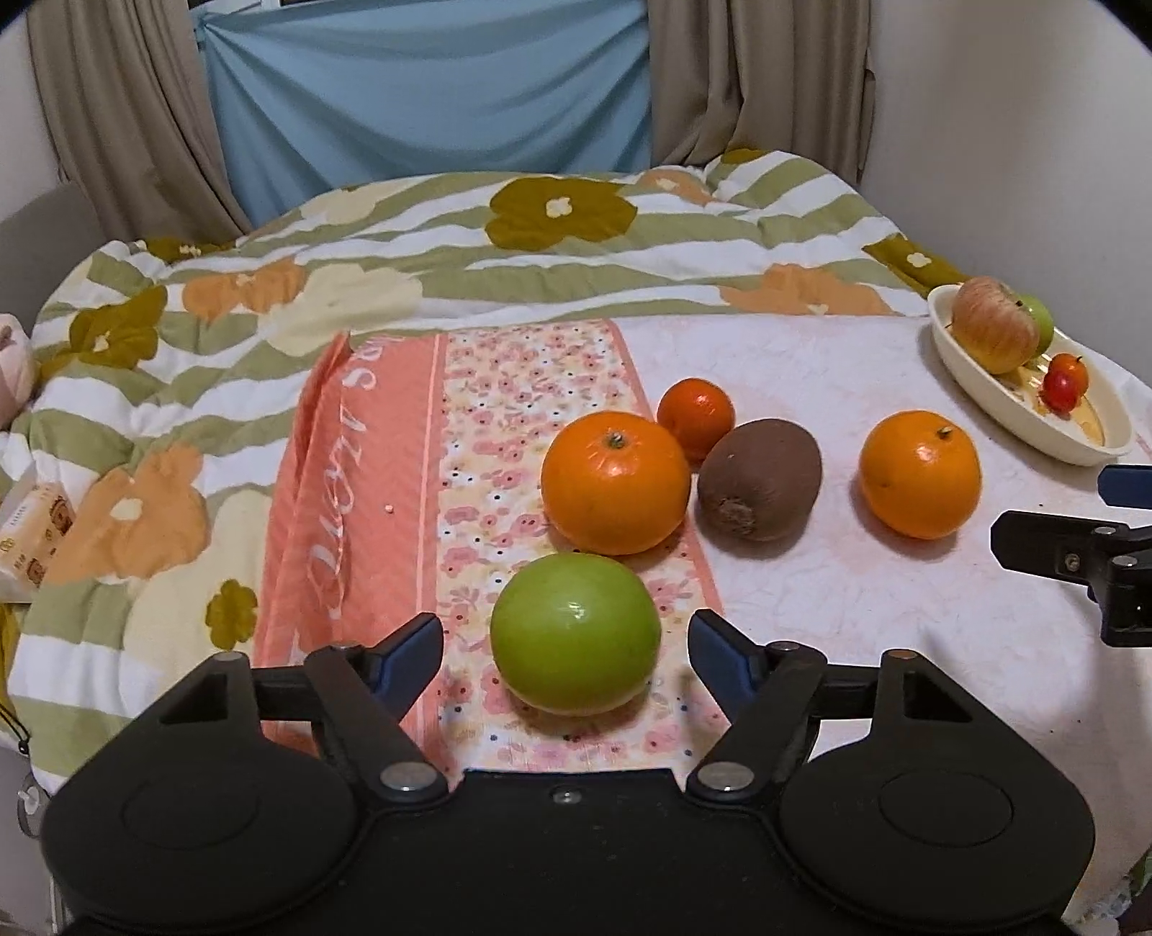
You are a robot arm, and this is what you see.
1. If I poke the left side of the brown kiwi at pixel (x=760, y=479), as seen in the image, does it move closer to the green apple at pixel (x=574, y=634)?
no
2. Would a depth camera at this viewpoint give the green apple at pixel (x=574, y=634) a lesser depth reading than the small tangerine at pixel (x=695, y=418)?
yes
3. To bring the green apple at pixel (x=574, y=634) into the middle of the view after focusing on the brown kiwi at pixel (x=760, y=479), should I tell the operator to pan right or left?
left
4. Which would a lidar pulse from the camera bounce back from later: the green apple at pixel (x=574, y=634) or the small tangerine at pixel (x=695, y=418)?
the small tangerine
